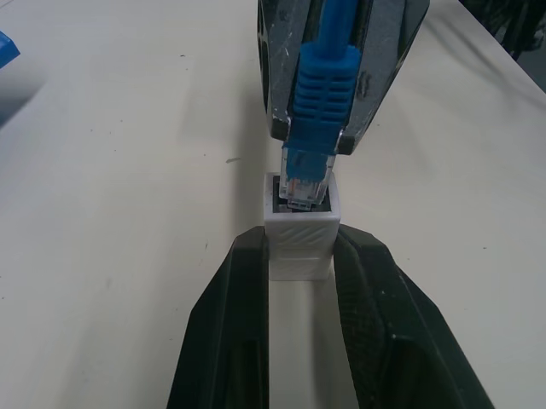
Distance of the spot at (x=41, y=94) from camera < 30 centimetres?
yes
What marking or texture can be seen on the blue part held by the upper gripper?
It has a row of raised ridges across it.
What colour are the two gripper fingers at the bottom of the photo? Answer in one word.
Black
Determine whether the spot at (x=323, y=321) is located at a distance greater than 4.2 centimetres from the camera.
yes
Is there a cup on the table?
No, there isn't one.
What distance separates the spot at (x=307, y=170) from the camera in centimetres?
~7.6 centimetres
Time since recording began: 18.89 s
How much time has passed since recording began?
18.89 s
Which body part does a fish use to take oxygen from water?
Its gills
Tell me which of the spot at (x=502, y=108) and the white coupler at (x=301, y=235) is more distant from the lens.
the spot at (x=502, y=108)
